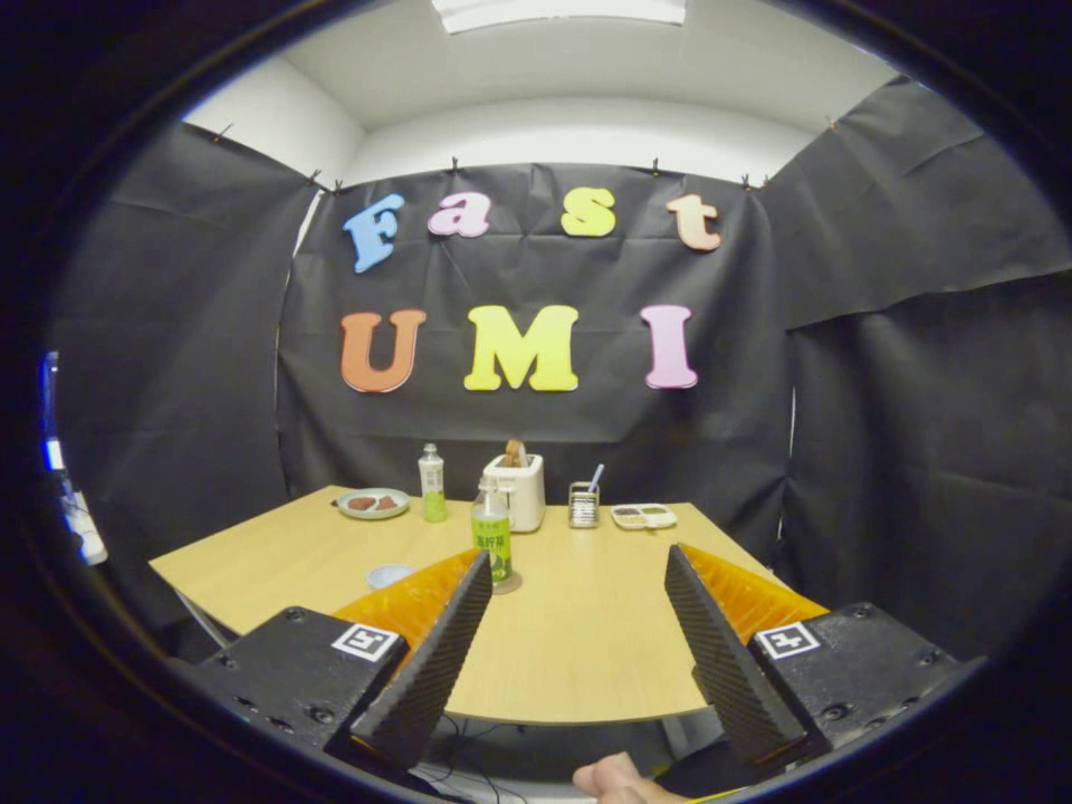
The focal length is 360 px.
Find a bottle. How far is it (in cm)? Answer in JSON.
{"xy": [491, 539], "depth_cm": 52.1}
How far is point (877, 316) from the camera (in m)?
0.662
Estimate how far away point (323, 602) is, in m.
0.348
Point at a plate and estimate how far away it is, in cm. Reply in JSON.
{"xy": [374, 504], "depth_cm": 80.7}
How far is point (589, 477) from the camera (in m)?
1.063
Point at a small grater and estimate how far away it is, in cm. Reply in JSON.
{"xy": [582, 506], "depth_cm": 83.2}
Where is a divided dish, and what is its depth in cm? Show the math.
Position in the image: (644, 515)
Endpoints: (612, 517), (676, 517)
Span in pixels = 676 − 612 = 64 px
True span ≈ 15.6 cm
Distance from the camera = focal length × true span ÷ span in pixels = 360 × 15.6 ÷ 64 = 87.8 cm
